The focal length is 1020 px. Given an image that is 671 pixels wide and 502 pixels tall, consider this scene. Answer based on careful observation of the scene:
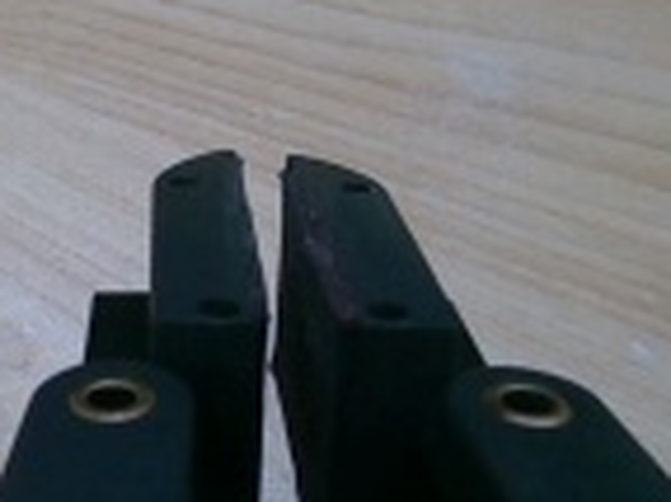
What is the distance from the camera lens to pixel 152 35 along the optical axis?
0.612ft

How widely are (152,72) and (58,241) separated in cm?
4.2

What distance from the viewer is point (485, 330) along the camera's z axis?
152mm

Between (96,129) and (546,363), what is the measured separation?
0.081 metres

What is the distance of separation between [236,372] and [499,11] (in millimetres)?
141

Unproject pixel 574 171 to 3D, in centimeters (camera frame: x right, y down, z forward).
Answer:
(3.8, -1.3, 17.5)

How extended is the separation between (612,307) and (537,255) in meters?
0.013

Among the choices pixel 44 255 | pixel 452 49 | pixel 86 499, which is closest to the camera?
pixel 86 499

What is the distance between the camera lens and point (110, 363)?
0.074m

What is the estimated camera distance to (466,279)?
0.520 feet

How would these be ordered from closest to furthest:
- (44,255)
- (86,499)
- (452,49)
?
(86,499) → (44,255) → (452,49)

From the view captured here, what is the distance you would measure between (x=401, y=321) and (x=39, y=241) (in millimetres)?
91

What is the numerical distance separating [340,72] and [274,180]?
0.029 meters

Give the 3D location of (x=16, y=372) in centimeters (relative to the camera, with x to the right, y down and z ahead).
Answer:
(-4.5, 1.7, 13.8)

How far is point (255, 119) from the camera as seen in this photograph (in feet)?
0.576

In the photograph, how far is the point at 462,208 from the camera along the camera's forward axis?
6.60 inches

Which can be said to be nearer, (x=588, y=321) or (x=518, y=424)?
(x=518, y=424)

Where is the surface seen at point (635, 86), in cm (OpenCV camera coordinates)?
(5.2, -3.0, 19.1)

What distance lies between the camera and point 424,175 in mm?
171

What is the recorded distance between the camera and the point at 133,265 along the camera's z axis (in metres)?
0.152

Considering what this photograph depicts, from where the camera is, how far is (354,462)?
78 millimetres

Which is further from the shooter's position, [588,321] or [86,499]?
[588,321]
